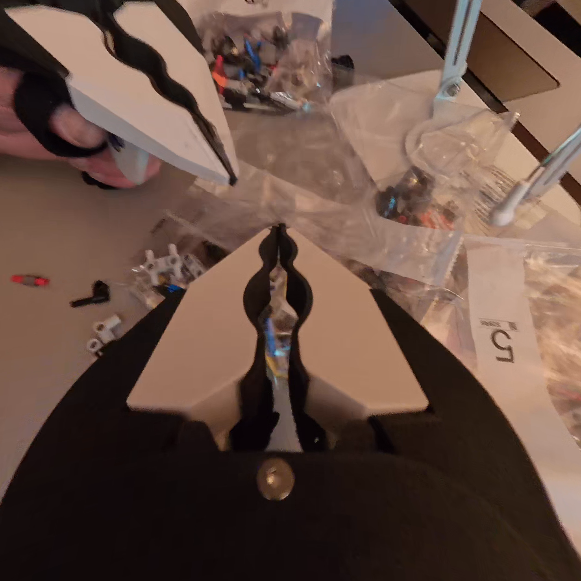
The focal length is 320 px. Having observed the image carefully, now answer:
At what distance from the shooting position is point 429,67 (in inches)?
13.75

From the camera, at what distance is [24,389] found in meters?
0.199

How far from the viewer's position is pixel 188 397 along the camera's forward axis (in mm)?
67

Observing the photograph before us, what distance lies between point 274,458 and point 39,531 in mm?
34

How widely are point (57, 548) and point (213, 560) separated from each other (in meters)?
0.021

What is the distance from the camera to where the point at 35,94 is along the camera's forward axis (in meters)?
0.116

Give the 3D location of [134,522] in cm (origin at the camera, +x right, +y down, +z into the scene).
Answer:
(-2.2, 3.2, 4.8)

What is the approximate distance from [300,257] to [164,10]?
14.0 centimetres

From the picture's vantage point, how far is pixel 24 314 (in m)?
0.213

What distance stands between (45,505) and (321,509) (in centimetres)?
4.3

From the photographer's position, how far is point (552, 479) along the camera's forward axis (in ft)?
0.566

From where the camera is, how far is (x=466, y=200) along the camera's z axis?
0.257 m

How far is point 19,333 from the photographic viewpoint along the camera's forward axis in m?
0.209

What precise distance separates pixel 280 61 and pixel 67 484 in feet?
1.095

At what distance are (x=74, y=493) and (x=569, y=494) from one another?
0.705ft

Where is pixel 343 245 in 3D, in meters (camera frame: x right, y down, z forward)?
(0.039, -0.035, 0.235)

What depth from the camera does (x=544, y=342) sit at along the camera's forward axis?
21.8 centimetres

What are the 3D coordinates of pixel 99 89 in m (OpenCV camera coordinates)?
(-0.069, -0.073, 0.104)
